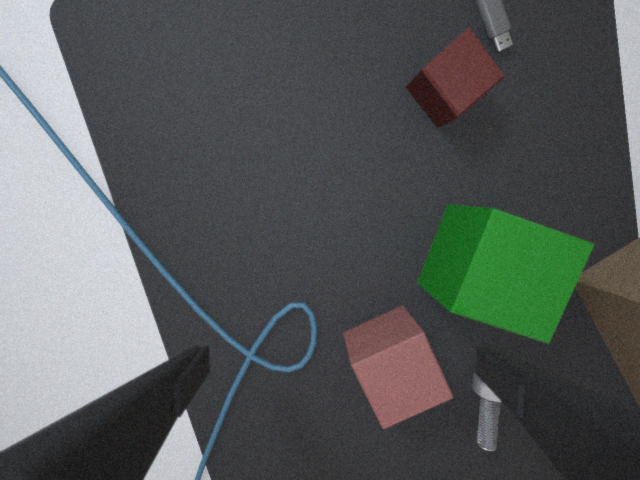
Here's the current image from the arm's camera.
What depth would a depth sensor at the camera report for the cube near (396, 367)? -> 14.5 centimeters
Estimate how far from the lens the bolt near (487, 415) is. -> 17.6 centimeters
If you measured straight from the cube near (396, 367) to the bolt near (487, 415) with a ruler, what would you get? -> 7.4 centimeters
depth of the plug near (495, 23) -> 15.4 centimeters
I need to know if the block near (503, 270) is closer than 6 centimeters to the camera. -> nope
